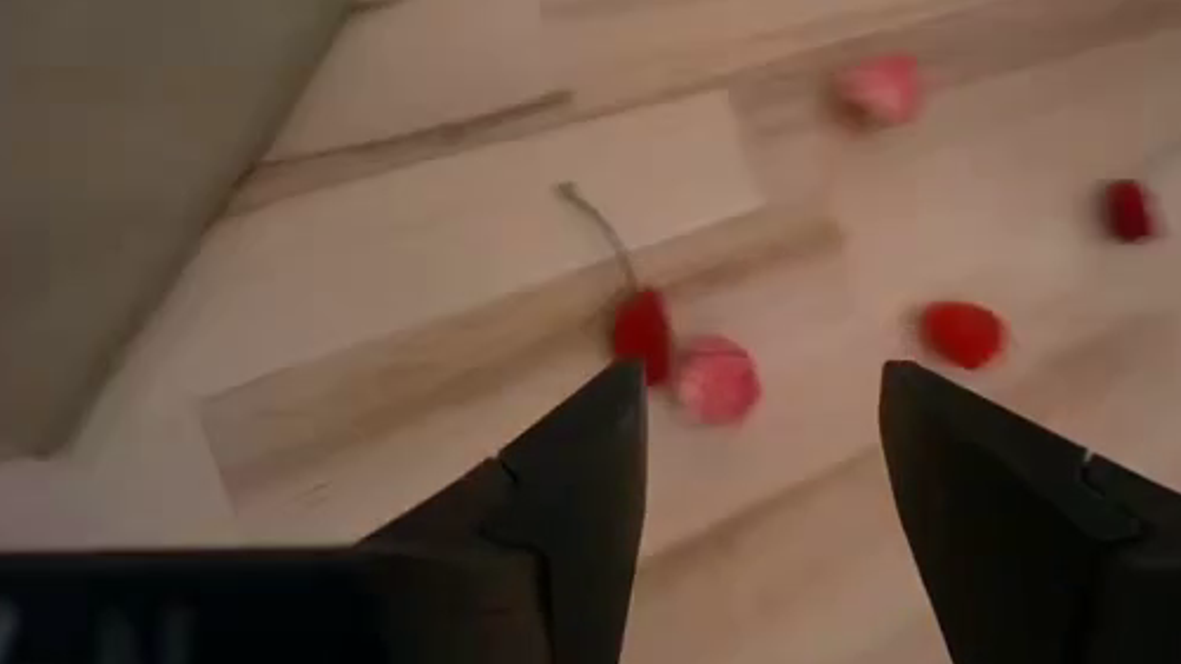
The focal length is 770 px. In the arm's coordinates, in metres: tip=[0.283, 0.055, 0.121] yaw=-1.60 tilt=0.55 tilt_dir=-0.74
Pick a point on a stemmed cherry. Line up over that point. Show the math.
Stemmed cherry: pixel (640, 330)
Spot straight below the gripper: (568, 357)
Gap right in the image ≈ 0.022 m
Gap up in the image ≈ 0.008 m
Image right, in the arm's axes = (cos(yaw), sin(yaw)) = (cos(-1.60), sin(-1.60)) = (-0.029, -1.000)
Image up, in the arm's axes = (-sin(yaw), cos(yaw)) = (1.000, -0.029)
Move = gap right × image right + gap up × image up = 0.022 × (-0.029, -1.000) + 0.008 × (1.000, -0.029) = (0.007, -0.022) m
Target = tip + move = (0.283, 0.055) + (0.007, -0.022) = (0.290, 0.033) m
Length of the move = √(0.007² + (-0.022)²) = 0.023 m
Already lined up (within 0.02 m)? 0.023 ≥ 0.02, so no
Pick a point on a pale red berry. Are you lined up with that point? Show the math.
Pale red berry: pixel (715, 380)
Spot straight below the gripper: (568, 357)
Gap right in the image ≈ 0.043 m
Gap up in the image ≈ -0.008 m
Image right, in the arm's axes = (cos(yaw), sin(yaw)) = (cos(-1.60), sin(-1.60)) = (-0.029, -1.000)
Image up, in the arm's axes = (-sin(yaw), cos(yaw)) = (1.000, -0.029)
Move = gap right × image right + gap up × image up = 0.043 × (-0.029, -1.000) + (-0.008) × (1.000, -0.029) = (-0.009, -0.043) m
Target = tip + move = (0.283, 0.055) + (-0.009, -0.043) = (0.274, 0.012) m
Length of the move = √((-0.009)² + (-0.043)²) = 0.044 m
Lined up (within 0.02 m)? 0.044 ≥ 0.02, so no
